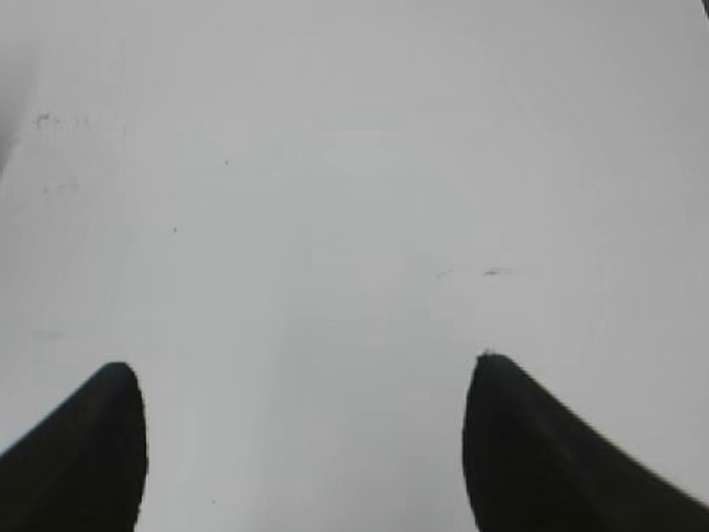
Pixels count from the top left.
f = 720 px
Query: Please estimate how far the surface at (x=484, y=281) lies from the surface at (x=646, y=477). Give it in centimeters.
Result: 31.2
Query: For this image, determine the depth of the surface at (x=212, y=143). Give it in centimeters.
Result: 42.9
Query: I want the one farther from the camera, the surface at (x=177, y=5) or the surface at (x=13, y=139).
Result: surface at (x=177, y=5)
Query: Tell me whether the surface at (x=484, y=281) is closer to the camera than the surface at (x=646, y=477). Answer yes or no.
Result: no
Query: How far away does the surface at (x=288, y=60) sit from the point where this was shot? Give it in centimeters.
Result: 47.6
